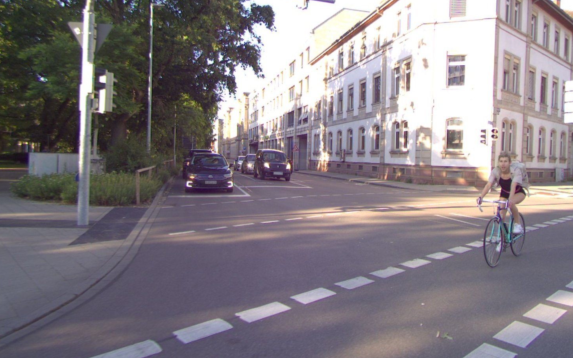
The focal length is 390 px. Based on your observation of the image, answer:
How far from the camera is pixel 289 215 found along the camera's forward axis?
959 cm

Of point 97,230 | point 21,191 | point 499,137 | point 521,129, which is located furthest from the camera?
point 521,129

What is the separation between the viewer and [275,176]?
2260 centimetres

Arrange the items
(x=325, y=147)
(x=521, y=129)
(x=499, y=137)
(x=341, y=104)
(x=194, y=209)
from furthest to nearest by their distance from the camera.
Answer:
(x=325, y=147), (x=341, y=104), (x=521, y=129), (x=499, y=137), (x=194, y=209)

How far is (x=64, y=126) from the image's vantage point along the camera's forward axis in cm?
4457

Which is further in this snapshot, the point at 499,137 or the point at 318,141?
the point at 318,141

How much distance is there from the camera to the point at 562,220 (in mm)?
9775

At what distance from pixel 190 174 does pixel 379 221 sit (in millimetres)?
8120

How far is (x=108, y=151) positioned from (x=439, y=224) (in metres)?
13.0

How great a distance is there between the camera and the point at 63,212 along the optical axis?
30.6 feet

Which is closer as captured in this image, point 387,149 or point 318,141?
point 387,149

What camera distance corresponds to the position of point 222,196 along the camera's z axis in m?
13.1

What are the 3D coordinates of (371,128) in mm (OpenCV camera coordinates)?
(6677, -3800, 30414)

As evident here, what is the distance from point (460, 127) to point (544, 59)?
10234mm

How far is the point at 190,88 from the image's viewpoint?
2798 centimetres

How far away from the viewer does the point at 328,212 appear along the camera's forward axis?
33.0ft

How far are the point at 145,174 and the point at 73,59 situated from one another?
413cm

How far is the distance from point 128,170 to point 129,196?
3882 millimetres

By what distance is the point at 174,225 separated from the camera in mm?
8119

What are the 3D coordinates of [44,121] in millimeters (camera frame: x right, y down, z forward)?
(-26967, -6183, 43820)

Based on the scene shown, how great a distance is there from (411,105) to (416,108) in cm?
62

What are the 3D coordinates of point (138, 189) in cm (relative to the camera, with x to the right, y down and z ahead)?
(-414, 28, 1103)

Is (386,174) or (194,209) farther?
(386,174)
